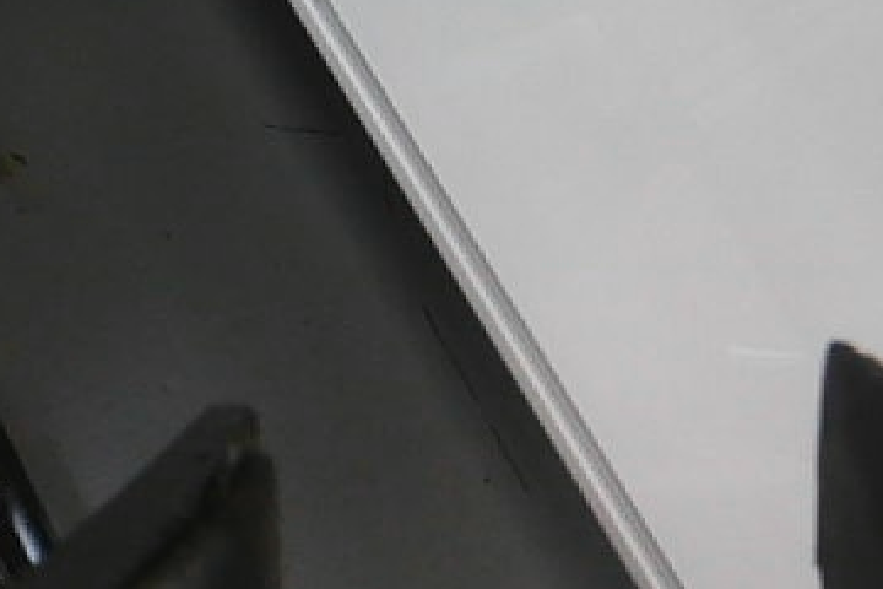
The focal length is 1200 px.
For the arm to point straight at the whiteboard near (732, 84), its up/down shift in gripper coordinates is 5.1 cm down.
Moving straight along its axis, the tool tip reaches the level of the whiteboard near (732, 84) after 29.7 cm.
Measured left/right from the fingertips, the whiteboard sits 6.3 cm to the right.
